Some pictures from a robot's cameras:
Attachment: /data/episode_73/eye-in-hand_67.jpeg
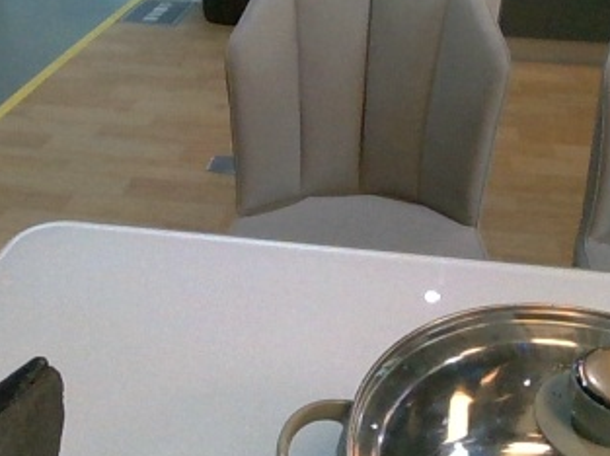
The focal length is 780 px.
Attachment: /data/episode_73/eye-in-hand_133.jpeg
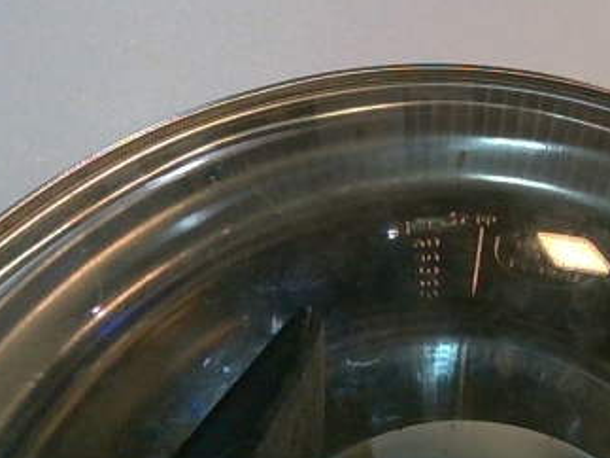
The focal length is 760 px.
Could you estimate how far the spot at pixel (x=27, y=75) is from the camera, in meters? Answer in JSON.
{"estimate_m": 0.40}
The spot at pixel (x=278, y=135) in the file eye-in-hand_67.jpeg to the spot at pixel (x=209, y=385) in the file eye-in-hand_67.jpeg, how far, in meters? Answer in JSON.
{"estimate_m": 0.85}
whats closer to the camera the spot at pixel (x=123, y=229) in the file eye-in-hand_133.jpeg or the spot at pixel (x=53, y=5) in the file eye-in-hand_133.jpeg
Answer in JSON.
{"estimate": "spot at pixel (x=123, y=229) in the file eye-in-hand_133.jpeg"}
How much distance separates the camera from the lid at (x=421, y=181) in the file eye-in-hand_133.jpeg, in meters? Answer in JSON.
{"estimate_m": 0.18}
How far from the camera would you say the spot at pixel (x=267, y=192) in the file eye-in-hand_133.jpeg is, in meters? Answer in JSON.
{"estimate_m": 0.19}
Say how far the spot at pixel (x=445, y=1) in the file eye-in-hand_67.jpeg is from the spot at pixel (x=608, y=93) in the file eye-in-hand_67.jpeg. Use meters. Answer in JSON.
{"estimate_m": 0.31}
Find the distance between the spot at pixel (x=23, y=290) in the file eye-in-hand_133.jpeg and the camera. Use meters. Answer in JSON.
{"estimate_m": 0.17}
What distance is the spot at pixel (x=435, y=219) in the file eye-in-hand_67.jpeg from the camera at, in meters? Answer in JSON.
{"estimate_m": 1.43}
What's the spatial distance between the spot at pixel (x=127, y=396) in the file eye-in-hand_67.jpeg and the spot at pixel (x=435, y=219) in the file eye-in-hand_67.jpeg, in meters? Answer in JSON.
{"estimate_m": 0.91}
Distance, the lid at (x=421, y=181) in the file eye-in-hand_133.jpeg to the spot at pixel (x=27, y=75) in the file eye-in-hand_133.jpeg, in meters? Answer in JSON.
{"estimate_m": 0.29}
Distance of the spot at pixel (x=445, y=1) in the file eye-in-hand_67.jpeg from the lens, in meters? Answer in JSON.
{"estimate_m": 1.31}
